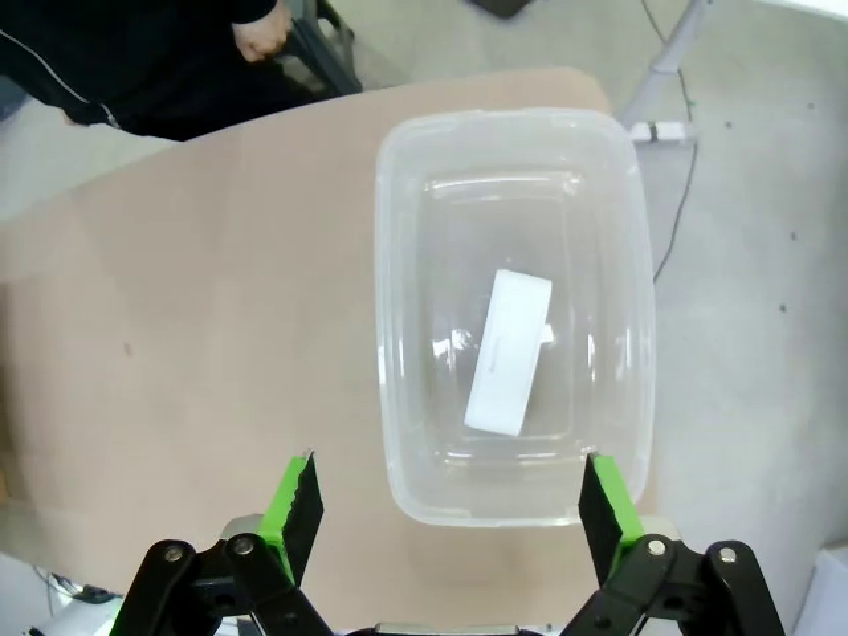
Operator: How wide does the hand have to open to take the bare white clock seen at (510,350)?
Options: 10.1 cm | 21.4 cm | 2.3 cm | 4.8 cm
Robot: 4.8 cm
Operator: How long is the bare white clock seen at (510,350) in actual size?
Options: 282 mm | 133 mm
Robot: 133 mm
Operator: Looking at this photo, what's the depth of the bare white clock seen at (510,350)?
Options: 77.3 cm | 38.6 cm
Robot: 38.6 cm
